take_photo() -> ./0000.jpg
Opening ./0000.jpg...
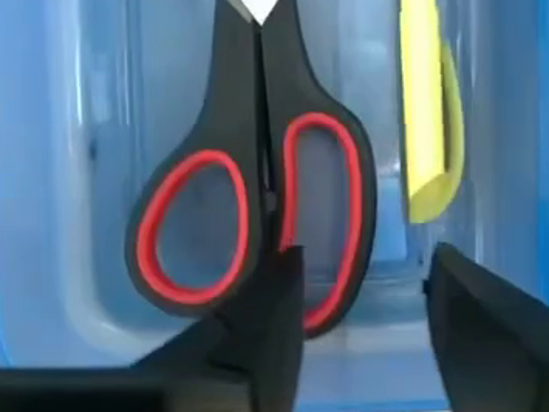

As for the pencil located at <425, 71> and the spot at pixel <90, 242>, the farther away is the spot at pixel <90, 242>.
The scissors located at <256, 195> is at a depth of 0.14 metres.
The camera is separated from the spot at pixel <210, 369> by 0.06 metres.
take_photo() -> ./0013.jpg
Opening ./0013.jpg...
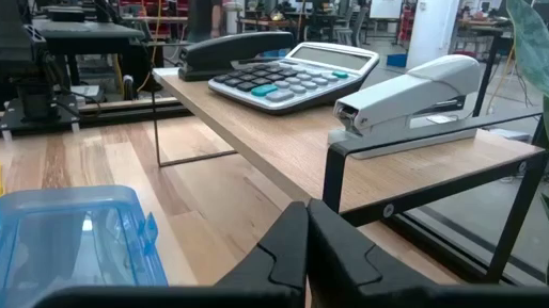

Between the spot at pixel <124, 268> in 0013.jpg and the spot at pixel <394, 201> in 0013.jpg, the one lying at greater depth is the spot at pixel <124, 268> in 0013.jpg.
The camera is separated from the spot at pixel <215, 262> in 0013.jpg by 0.33 metres.
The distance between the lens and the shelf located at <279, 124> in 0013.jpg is 0.30 metres.
